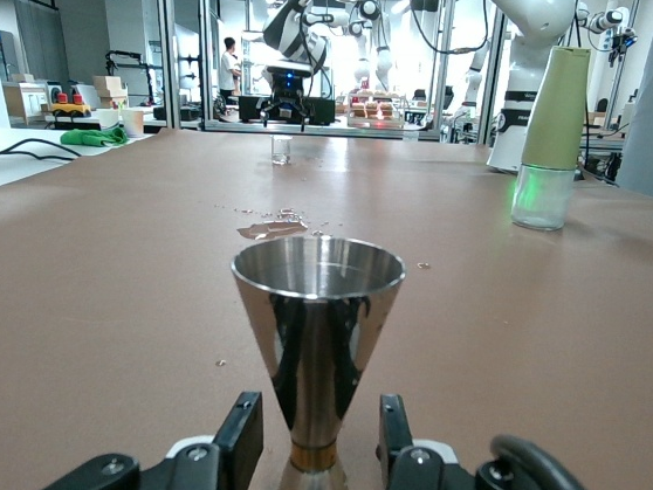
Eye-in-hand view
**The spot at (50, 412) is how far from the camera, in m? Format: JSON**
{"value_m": 0.237}

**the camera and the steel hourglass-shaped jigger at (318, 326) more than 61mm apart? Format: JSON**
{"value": true}

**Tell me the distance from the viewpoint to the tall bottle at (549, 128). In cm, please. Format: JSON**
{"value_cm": 57.6}

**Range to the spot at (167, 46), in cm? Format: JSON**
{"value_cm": 159.1}

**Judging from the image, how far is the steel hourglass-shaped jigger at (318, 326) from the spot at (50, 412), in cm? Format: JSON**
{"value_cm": 20.3}

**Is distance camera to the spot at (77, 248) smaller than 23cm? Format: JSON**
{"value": false}

